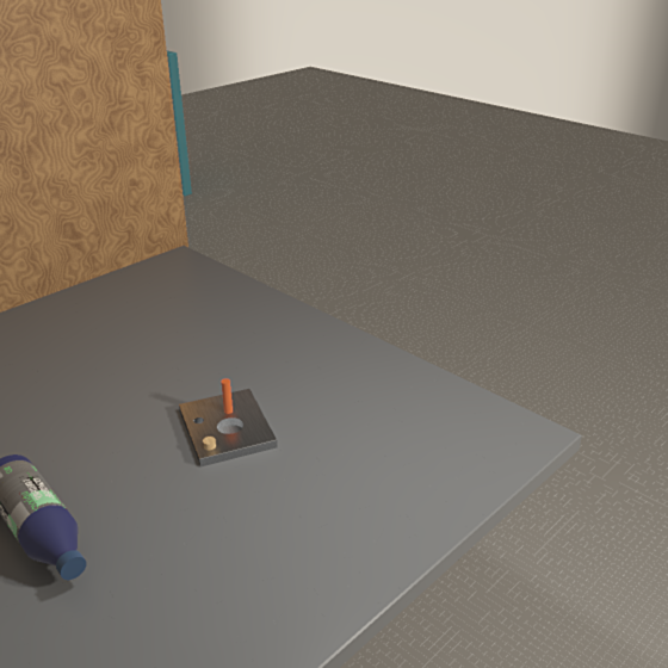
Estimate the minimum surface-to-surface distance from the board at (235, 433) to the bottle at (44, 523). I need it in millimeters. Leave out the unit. 185
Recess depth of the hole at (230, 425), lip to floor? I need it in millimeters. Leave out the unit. 13
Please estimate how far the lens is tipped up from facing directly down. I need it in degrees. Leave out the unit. 59
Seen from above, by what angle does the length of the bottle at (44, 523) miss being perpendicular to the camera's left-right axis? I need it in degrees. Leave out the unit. 40
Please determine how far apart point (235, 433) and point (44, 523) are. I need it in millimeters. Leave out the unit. 296
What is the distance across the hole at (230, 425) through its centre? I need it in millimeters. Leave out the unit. 37
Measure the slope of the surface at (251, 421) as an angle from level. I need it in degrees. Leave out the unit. 0
